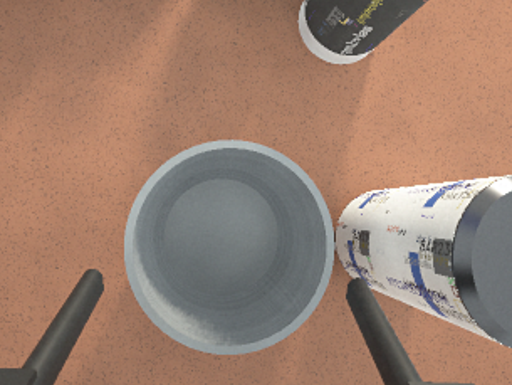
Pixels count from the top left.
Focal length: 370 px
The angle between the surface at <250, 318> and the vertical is 9°.
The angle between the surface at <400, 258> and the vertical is 0°.
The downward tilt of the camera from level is 80°.
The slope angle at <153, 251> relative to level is 78°.
